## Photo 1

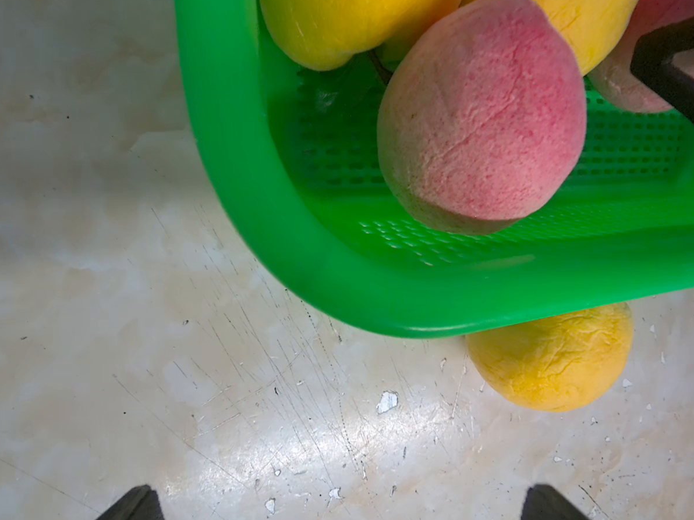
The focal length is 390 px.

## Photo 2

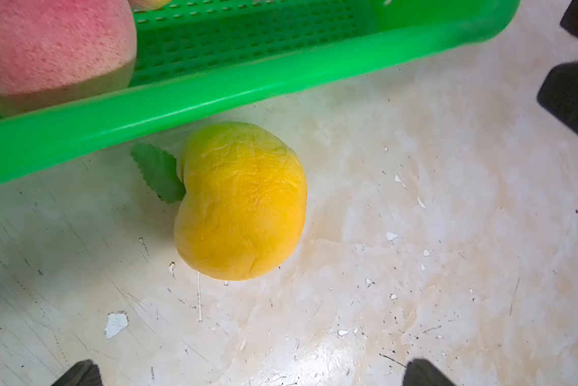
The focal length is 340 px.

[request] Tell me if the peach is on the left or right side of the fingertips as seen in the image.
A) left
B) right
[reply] A)
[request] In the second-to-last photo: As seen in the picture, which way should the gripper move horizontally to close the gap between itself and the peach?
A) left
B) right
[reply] B)
